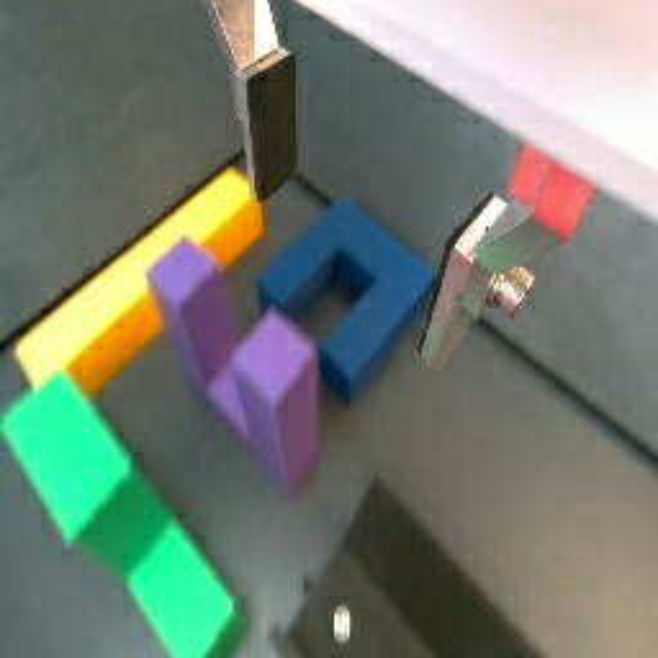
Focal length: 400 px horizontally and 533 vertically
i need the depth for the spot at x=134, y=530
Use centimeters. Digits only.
19.2
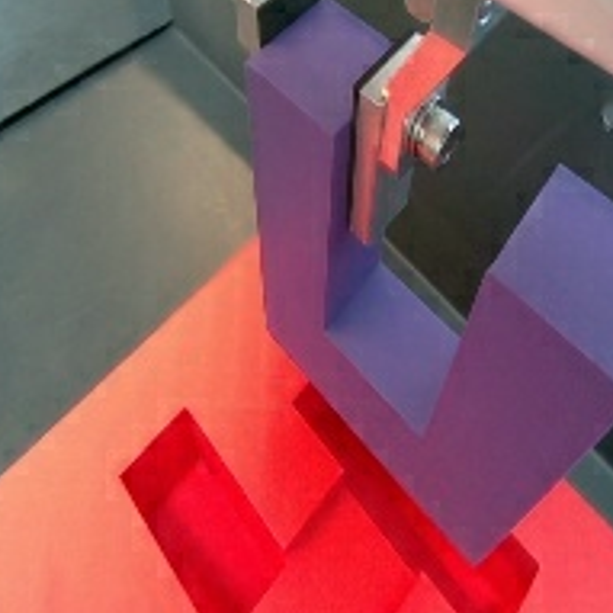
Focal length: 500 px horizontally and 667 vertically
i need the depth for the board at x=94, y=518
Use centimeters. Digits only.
19.7
